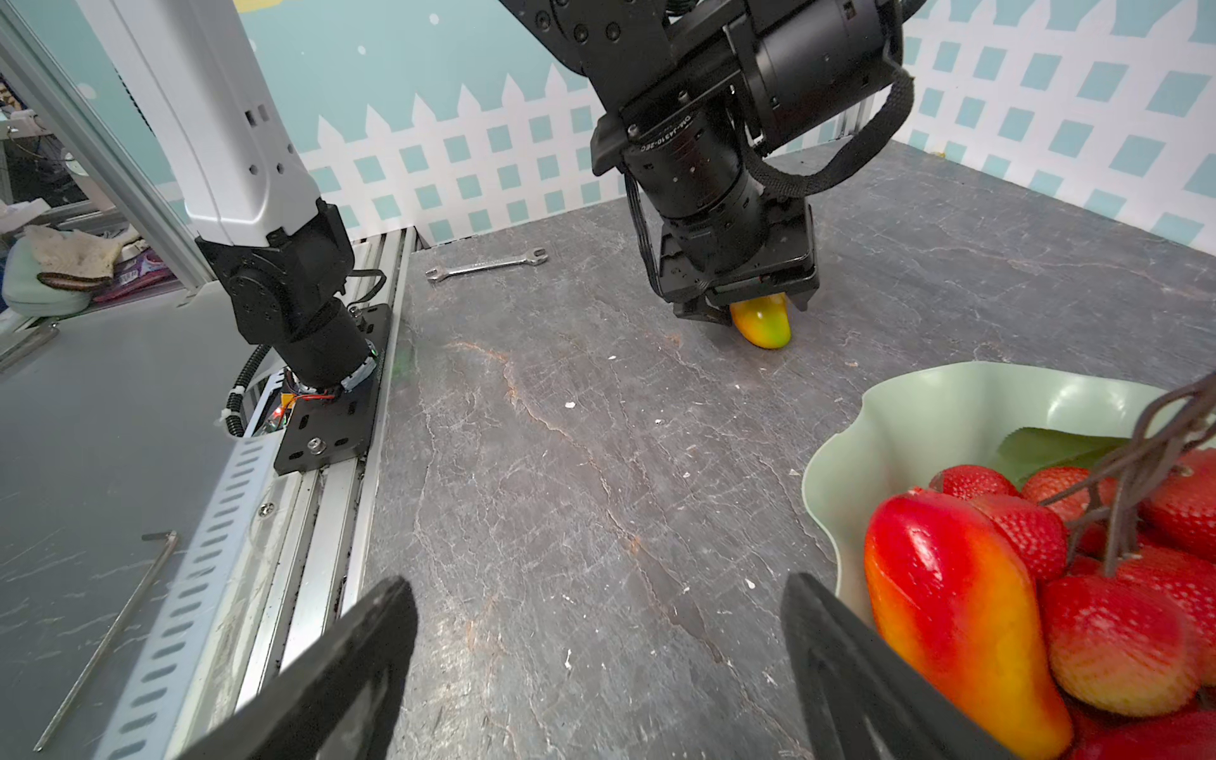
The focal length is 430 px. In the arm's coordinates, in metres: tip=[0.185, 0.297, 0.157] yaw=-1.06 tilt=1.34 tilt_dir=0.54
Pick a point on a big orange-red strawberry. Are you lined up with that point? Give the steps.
Big orange-red strawberry: pixel (1032, 526)
Where the gripper would land if it went straight down: (634, 752)
Error right in the picture ≈ 0.161 m
Error up in the picture ≈ 0.045 m
Picture right, in the arm's axes = (cos(yaw), sin(yaw)) = (cos(-1.06), sin(-1.06)) = (0.489, -0.872)
Picture up, in the arm's axes = (-sin(yaw), cos(yaw)) = (0.872, 0.489)
Move = error right × picture right + error up × picture up = 0.161 × (0.489, -0.872) + 0.045 × (0.872, 0.489) = (0.118, -0.118) m
New position = tip + move = (0.185, 0.297) + (0.118, -0.118) = (0.303, 0.179) m
Distance to move = √(0.118² + (-0.118)²) = 0.167 m
Lined up (within 0.02 m)? 0.167 ≥ 0.02, so no
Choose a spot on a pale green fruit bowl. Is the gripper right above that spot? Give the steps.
Pale green fruit bowl: pixel (935, 420)
Where the gripper would land if it went straight down: (634, 752)
Error right in the picture ≈ 0.178 m
Error up in the picture ≈ 0.118 m
Picture right, in the arm's axes = (cos(yaw), sin(yaw)) = (cos(-1.06), sin(-1.06)) = (0.489, -0.872)
Picture up, in the arm's axes = (-sin(yaw), cos(yaw)) = (0.872, 0.489)
Move = error right × picture right + error up × picture up = 0.178 × (0.489, -0.872) + 0.118 × (0.872, 0.489) = (0.190, -0.098) m
New position = tip + move = (0.185, 0.297) + (0.190, -0.098) = (0.375, 0.199) m
Distance to move = √(0.190² + (-0.098)²) = 0.214 m
Lined up (within 0.02 m)? 0.214 ≥ 0.02, so no
